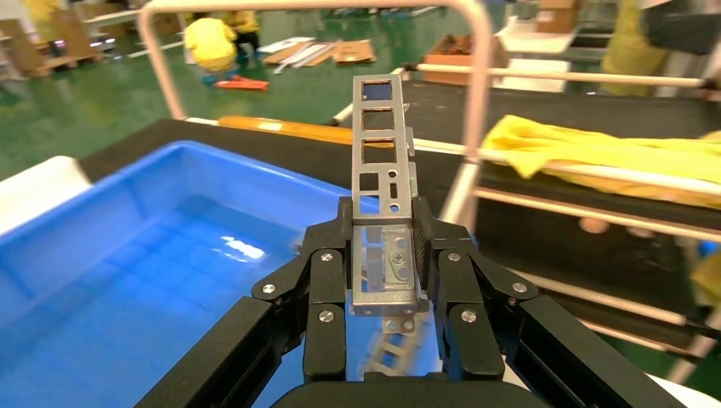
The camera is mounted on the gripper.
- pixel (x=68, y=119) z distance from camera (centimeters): 338.9
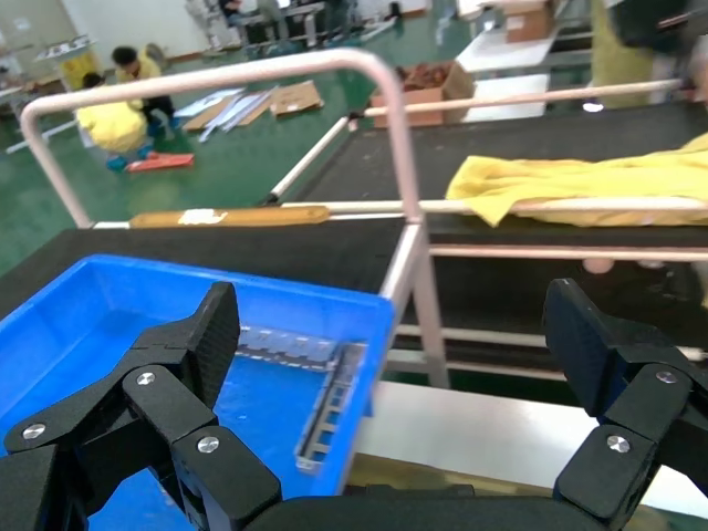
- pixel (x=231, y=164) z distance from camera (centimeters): 391.9
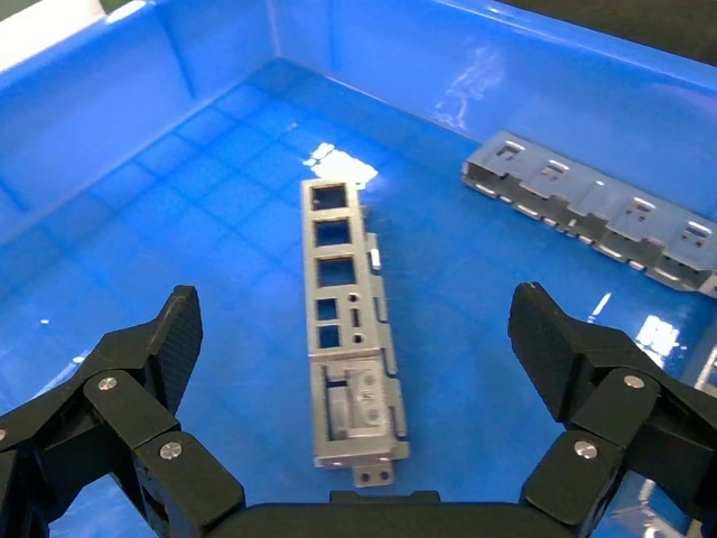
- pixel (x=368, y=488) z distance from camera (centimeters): 18.6
